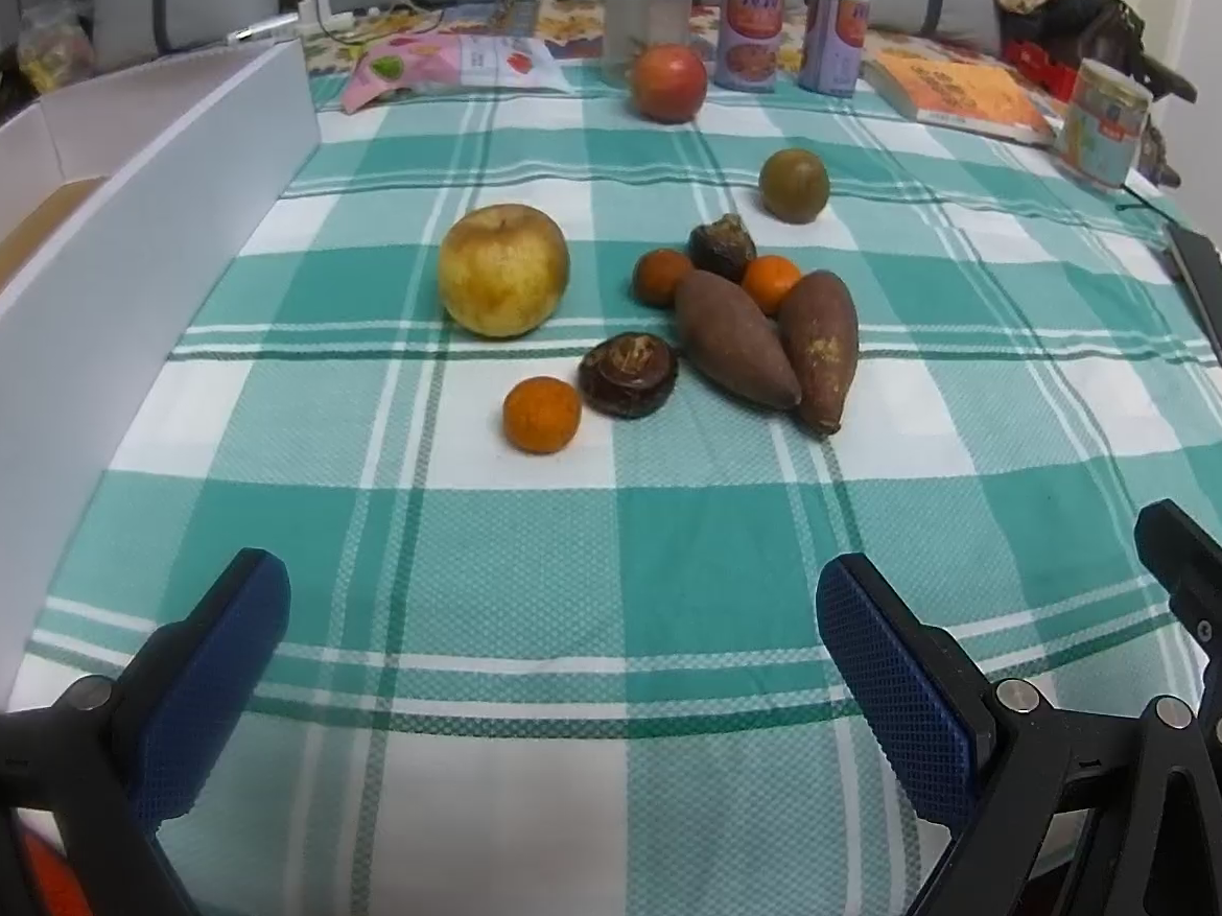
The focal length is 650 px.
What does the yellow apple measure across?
roughly 6.1 centimeters
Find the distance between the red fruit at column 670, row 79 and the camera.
47.7 centimeters from the camera.
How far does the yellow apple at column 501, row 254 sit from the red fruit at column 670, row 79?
Best guess: 29.0 centimeters.
